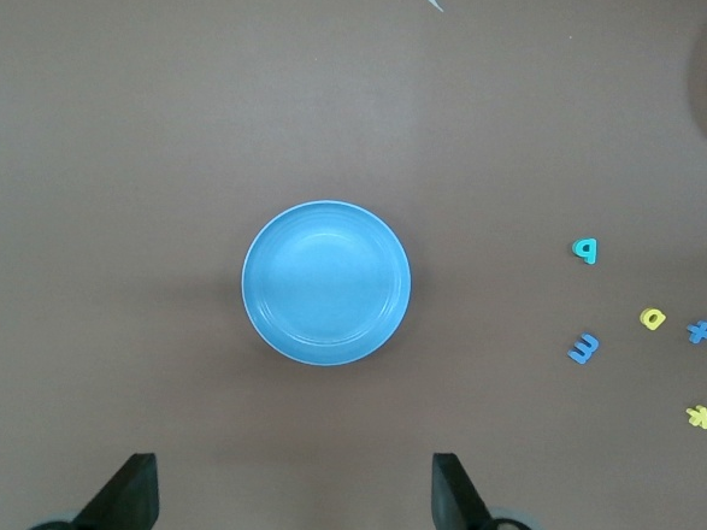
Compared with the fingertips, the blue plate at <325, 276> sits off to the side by 1 cm right.
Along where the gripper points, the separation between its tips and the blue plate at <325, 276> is 40 cm.
